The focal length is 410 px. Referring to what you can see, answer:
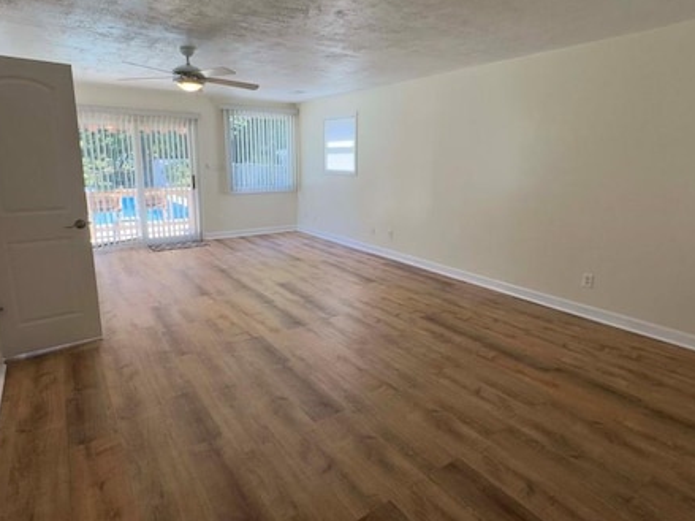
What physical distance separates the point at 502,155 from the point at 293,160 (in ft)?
14.4

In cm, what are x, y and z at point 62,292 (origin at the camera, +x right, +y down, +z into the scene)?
(-214, 23, 310)

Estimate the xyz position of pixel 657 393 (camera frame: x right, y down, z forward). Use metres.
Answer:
(1.93, 0.82, 2.57)

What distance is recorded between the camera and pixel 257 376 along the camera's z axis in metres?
2.76

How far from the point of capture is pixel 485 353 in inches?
121

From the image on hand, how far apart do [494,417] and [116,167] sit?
19.9 feet

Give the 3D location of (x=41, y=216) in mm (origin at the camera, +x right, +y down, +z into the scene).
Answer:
(-2193, -326, 2937)

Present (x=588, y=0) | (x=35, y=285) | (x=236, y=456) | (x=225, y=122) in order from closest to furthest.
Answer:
(x=236, y=456)
(x=588, y=0)
(x=35, y=285)
(x=225, y=122)

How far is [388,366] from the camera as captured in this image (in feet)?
9.46

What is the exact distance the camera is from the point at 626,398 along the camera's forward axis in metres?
2.51

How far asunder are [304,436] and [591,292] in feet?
9.65

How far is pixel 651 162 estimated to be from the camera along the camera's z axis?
3.17 metres

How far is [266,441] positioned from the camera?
214cm

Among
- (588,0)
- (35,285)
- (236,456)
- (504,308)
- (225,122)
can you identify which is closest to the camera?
(236,456)

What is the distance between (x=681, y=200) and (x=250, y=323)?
139 inches

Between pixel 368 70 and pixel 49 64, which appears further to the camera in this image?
pixel 368 70

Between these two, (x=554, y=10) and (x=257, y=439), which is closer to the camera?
(x=257, y=439)

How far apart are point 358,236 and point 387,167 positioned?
128 centimetres

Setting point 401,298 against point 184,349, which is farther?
point 401,298

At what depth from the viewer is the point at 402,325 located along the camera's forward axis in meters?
3.57

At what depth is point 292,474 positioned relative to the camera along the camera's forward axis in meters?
1.92

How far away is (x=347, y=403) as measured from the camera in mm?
2458

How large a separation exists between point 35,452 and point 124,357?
991 millimetres
